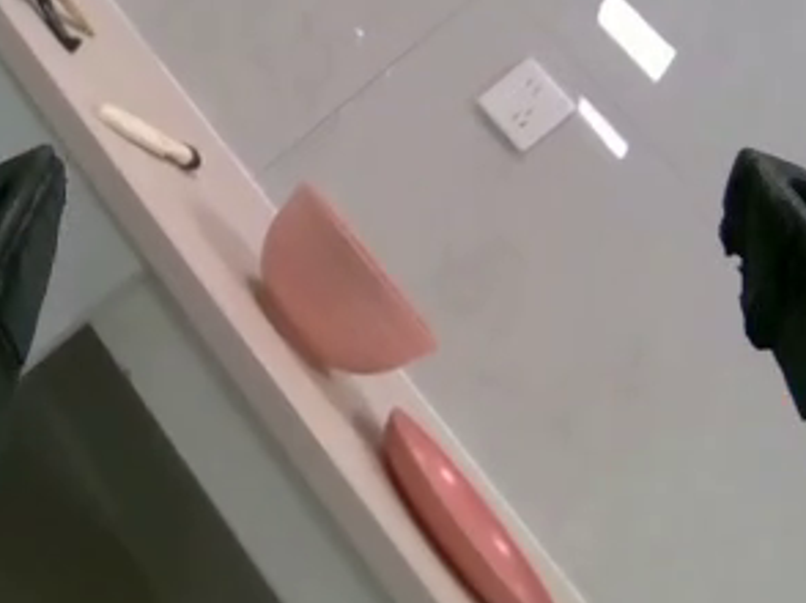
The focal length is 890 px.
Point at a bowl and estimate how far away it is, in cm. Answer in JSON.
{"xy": [344, 289], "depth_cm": 54.5}
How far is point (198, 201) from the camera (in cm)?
63.9
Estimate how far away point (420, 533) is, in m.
0.487
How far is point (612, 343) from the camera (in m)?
0.993
